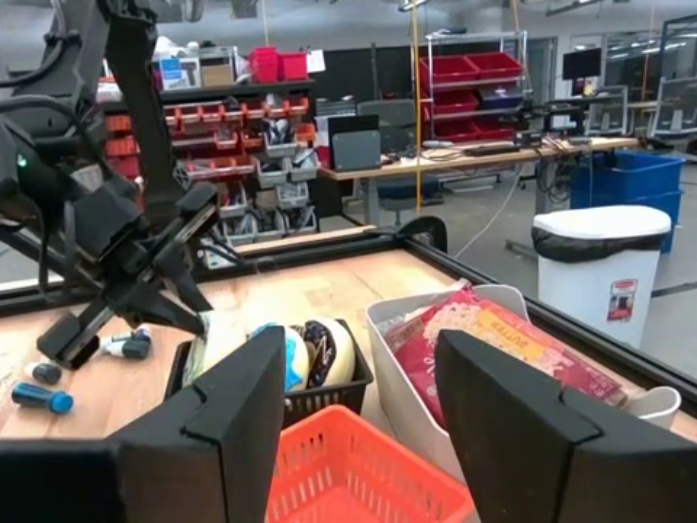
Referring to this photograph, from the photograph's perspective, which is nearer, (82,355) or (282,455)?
(282,455)

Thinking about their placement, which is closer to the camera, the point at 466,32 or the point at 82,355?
the point at 82,355

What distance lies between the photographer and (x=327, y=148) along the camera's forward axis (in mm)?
2333

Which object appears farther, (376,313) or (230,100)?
(230,100)

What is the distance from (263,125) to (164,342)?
1.823 meters

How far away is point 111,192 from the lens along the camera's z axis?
1.101ft

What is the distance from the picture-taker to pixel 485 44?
4.882 meters

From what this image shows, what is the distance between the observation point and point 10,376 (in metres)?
0.466

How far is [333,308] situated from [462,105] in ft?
15.123

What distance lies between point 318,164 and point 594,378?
207.6 cm

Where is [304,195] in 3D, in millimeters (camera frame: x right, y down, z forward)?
(-219, -320, 2284)

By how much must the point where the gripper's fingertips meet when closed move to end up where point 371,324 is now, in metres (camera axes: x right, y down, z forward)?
(0.014, 0.029, 0.252)

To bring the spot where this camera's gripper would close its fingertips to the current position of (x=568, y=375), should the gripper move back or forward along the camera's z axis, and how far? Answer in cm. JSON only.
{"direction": "forward", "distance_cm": 19.3}

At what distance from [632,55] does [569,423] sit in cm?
568.6

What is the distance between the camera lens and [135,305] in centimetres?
33.9

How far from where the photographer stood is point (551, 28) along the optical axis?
4.748m

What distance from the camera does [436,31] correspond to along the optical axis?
15.663ft

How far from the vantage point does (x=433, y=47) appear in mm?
4786

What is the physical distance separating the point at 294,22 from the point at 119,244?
183.21 inches

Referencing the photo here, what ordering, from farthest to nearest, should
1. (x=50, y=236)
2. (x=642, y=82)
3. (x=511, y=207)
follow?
(x=642, y=82)
(x=511, y=207)
(x=50, y=236)

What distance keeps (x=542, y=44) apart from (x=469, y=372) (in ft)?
18.184

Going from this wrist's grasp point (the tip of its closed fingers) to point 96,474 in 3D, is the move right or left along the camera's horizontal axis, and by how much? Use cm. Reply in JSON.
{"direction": "left", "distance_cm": 2.1}

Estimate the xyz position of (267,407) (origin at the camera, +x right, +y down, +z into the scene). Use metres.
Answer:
(-0.014, 0.026, 0.083)

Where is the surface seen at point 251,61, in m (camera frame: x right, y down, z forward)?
(-0.451, -0.927, 2.163)

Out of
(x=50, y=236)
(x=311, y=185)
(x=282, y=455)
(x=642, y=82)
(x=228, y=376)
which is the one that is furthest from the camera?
(x=642, y=82)

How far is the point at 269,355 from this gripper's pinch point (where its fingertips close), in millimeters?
29

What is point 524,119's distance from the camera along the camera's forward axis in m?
3.032
